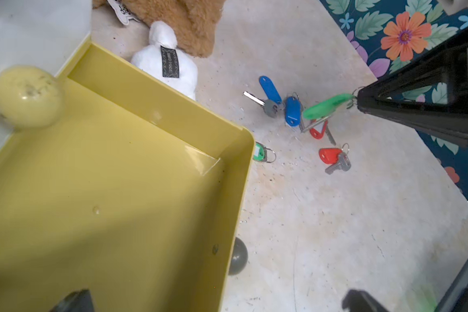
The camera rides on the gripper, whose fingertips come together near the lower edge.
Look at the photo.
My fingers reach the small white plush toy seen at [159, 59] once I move 6.3cm left, 4.5cm up and 21.6cm forward.
